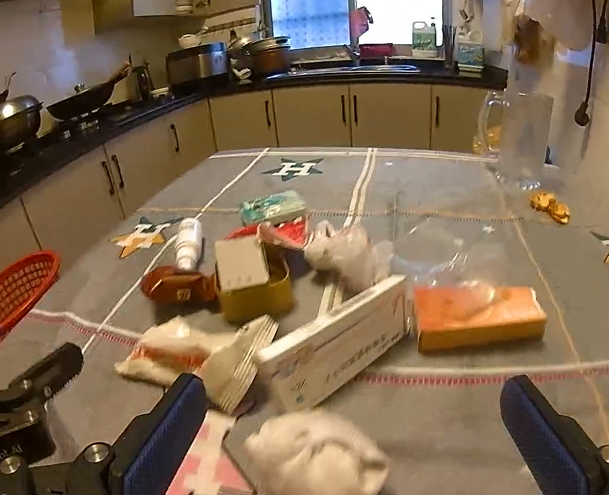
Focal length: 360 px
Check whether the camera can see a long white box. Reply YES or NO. YES.
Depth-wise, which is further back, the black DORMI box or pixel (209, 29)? Black DORMI box not visible.
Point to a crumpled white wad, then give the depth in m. (318, 464), 0.14m
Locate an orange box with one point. (476, 316)
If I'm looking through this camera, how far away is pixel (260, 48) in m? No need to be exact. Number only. 1.79
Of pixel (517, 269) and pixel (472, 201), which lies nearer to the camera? pixel (517, 269)
